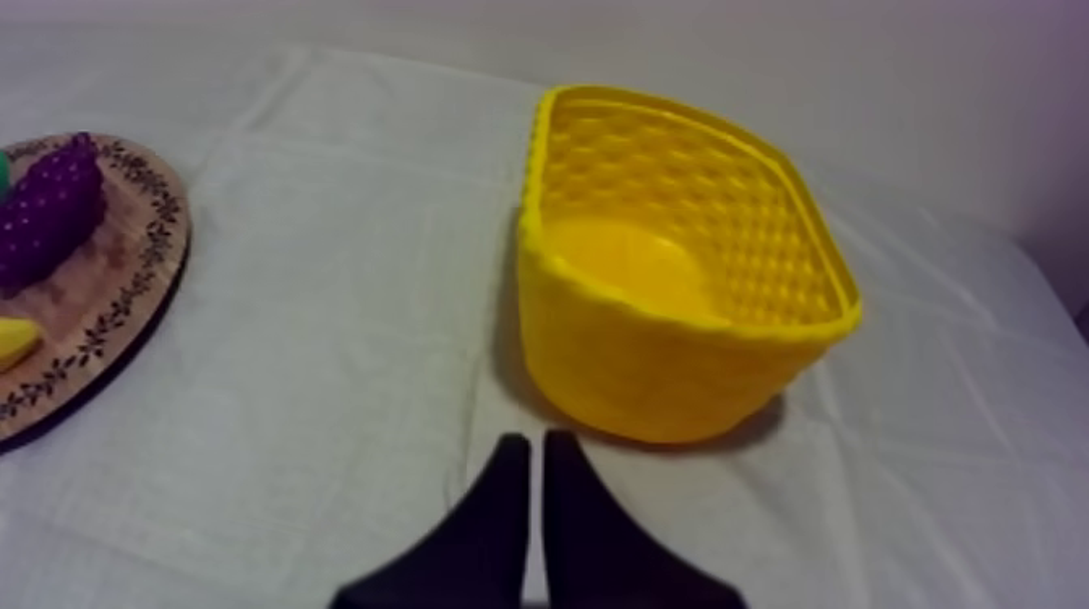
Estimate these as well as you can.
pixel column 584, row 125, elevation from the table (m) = 0.078
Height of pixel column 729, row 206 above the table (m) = 0.048
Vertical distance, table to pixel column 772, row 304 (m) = 0.044
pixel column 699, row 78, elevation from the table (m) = 0.047
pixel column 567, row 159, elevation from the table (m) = 0.052
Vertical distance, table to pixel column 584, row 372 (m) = 0.050
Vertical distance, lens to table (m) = 0.271
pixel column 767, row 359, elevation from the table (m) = 0.090
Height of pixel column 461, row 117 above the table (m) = 0.000
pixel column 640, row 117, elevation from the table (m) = 0.089
